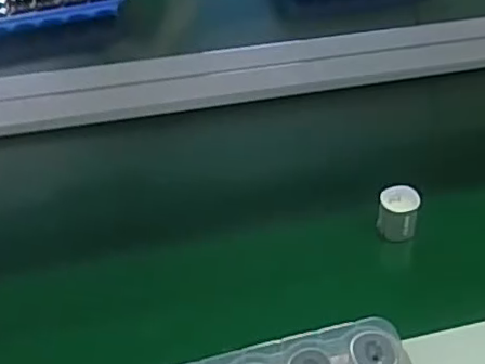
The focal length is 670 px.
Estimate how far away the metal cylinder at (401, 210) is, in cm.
53.9
